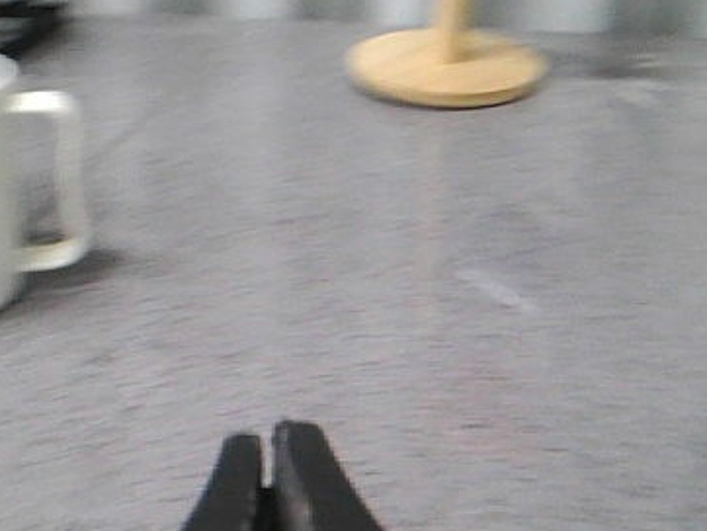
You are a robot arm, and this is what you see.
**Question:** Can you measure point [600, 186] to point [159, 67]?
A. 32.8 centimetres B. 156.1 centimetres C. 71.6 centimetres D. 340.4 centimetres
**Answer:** A

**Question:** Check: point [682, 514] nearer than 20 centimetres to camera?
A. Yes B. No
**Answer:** B

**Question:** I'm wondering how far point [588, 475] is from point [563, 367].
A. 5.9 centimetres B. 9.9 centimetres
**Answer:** A

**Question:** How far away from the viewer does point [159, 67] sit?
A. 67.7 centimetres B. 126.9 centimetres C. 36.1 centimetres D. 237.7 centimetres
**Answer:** A

